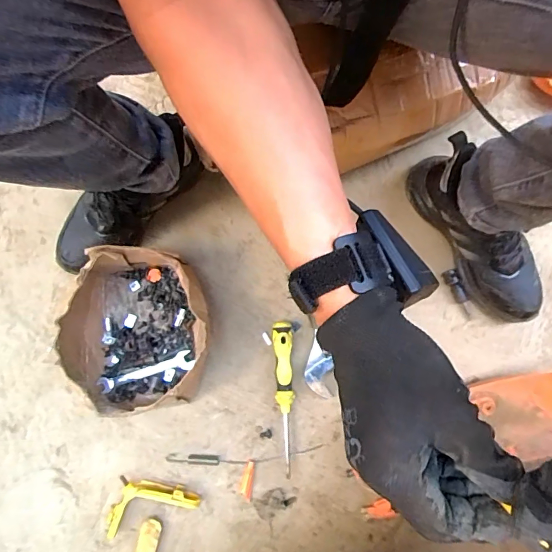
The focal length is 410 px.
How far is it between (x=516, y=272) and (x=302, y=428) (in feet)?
1.190

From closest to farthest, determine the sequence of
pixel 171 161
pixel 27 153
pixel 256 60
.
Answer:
1. pixel 256 60
2. pixel 27 153
3. pixel 171 161

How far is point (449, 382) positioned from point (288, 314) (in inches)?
15.08

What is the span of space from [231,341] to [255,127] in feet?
1.310

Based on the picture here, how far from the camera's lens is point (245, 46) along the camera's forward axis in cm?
23.3

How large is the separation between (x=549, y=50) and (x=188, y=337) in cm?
49.8

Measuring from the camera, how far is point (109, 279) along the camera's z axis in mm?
587

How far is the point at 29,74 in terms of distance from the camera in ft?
0.770

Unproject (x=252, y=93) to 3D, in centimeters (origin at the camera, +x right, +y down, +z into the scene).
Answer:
(-1.3, -10.4, 23.3)

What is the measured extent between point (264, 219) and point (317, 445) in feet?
1.380

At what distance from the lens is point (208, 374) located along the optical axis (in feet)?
1.889

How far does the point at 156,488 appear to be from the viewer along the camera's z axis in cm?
52.9

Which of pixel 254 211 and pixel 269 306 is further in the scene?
pixel 269 306

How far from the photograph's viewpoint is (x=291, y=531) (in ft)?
1.788

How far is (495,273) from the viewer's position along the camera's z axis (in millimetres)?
547

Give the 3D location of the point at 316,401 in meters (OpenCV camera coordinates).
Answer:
(0.058, 0.179, 0.579)

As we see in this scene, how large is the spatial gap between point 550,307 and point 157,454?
2.006 feet

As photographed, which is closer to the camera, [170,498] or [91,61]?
[91,61]

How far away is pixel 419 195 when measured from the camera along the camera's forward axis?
1.967 feet

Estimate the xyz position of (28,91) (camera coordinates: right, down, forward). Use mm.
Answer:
(-145, -108, 238)

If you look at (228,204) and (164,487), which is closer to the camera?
(164,487)

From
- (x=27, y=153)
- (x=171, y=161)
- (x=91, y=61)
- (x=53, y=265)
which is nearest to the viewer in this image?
(x=91, y=61)

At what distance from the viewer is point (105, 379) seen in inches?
21.70
